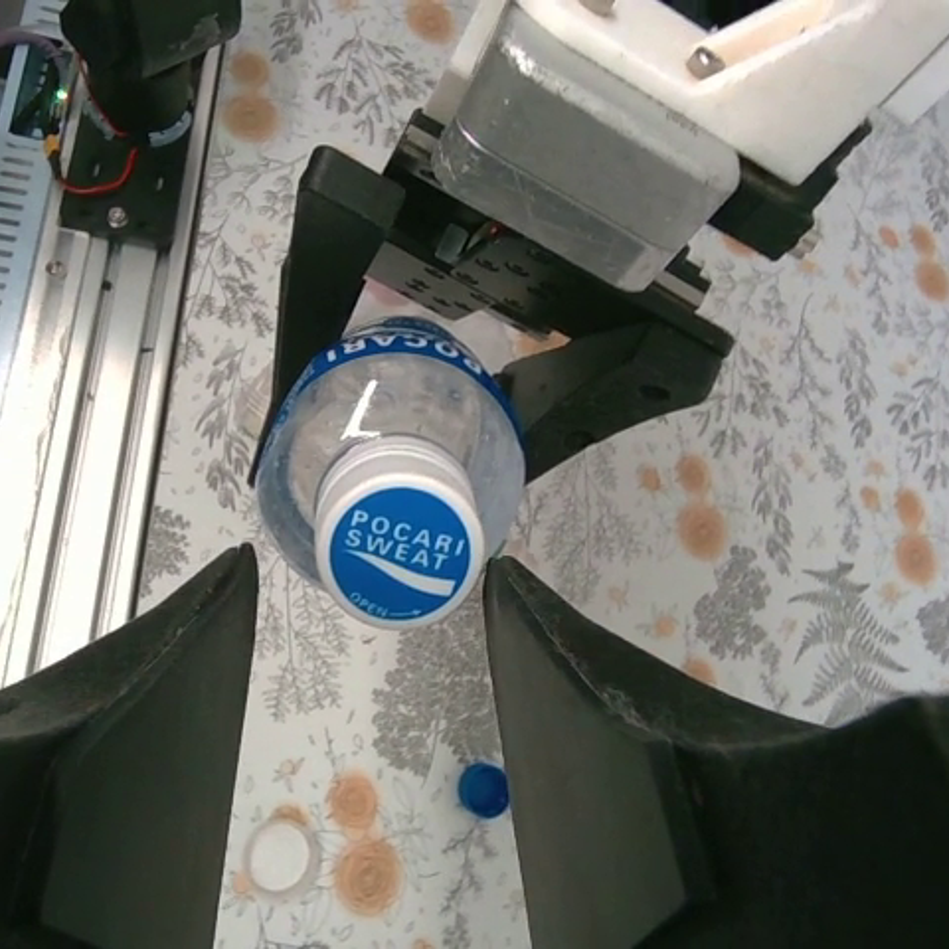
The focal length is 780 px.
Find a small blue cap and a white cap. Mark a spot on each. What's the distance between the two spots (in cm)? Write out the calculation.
Small blue cap: pixel (483, 791), depth ≈ 46.7 cm
White cap: pixel (281, 855), depth ≈ 43.3 cm
Difference in the image plane ≈ 11.9 cm
Depth difference = 46.7 - 43.3 = 3.4 cm
Straight-line distance = √(difference in the image plane² + depth difference²) = √(11.9² + 3.4²) = 12.4 cm
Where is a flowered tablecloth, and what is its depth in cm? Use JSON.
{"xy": [772, 594], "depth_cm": 56.2}
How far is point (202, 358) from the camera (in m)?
0.494
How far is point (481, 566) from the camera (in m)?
0.137
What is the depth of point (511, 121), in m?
0.112
